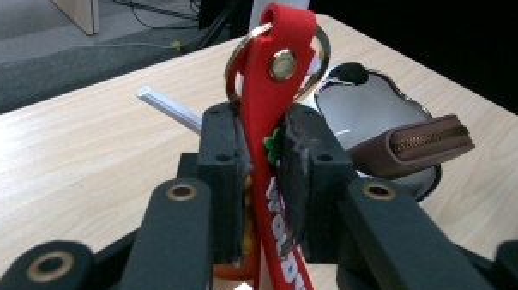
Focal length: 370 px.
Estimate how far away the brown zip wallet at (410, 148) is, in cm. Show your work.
Physical size: about 3.1 cm
Endpoints: (402, 125), (418, 170)
Size in pixels = sqrt((418 - 402)^2 + (170 - 125)^2) = 48 px
Depth = focal length * physical size / size in pixels = 370 * 3.1 / 48 = 23.9 cm
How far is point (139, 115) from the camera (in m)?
0.39
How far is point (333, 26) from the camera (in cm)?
63.8
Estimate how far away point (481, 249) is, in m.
0.33
